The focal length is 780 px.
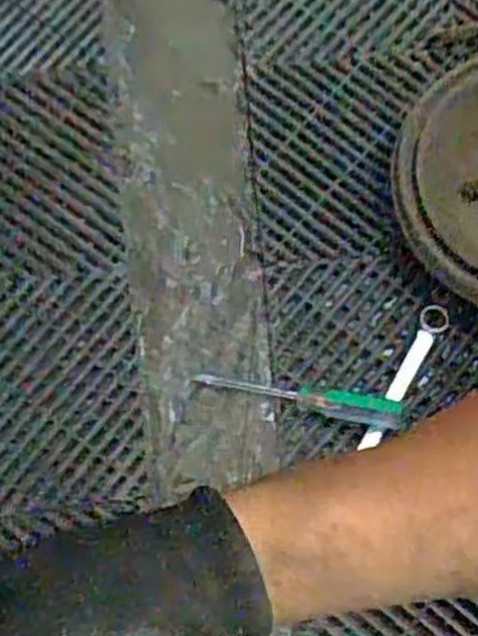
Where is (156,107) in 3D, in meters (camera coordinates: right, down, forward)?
(-0.074, -0.192, 0.756)

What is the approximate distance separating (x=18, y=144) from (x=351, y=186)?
11.86 inches

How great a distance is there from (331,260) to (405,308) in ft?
0.259

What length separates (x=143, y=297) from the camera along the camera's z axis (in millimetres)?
708

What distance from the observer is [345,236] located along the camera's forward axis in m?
0.698

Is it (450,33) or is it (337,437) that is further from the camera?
(450,33)

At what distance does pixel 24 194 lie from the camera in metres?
0.730

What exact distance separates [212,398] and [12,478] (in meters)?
0.177

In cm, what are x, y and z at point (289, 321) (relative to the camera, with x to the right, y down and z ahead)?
(4.5, 0.5, 68.6)

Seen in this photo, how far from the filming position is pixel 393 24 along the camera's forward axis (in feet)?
2.458

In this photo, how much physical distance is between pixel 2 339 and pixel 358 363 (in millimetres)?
311

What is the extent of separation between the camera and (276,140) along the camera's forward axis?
734mm

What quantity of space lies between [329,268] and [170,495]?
9.40 inches

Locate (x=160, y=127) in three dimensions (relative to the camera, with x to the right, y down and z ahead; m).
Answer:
(-0.071, -0.174, 0.758)

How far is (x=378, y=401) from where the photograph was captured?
646 mm

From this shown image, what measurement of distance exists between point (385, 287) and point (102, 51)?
1.152 ft

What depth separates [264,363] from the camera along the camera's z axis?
26.69 inches

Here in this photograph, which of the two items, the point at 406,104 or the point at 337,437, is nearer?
the point at 337,437

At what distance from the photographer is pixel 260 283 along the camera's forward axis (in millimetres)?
699

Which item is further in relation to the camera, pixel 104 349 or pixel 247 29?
pixel 247 29

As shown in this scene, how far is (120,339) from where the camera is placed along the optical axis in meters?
0.696
